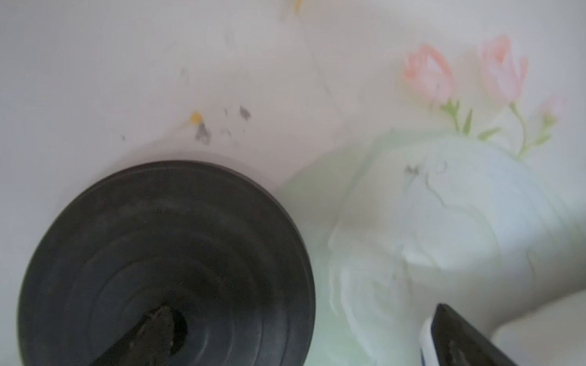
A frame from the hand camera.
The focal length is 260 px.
Please compute the straight-line distance between point (30, 198) and point (280, 24).
a: 131 mm
b: 60 mm
c: 28 mm
a
Not the pixel distance, the real one: how far is point (486, 139) from point (518, 257)?
a: 92 mm
b: 61 mm
c: 138 mm
d: 207 mm
b
What distance is point (518, 257) from the camera at?
a: 134 mm
b: 30 mm
c: 49 mm
d: 81 mm
a
Tell me the distance from the viewpoint to point (486, 139).
a: 40 mm
b: 131 mm
c: 72 mm
b
what's the real distance point (162, 184) to point (97, 134)
a: 56 mm
b: 37 mm
b
Please tell me the depth of point (162, 184) as seen from the camera.
a: 163 mm
b: 116 mm
b
Point (280, 24) — depth?
a: 68 mm
b: 122 mm
c: 395 mm
d: 220 mm
b
i need the depth for point (177, 270)
a: 62 mm
b: 33 mm
c: 221 mm
d: 117 mm
d
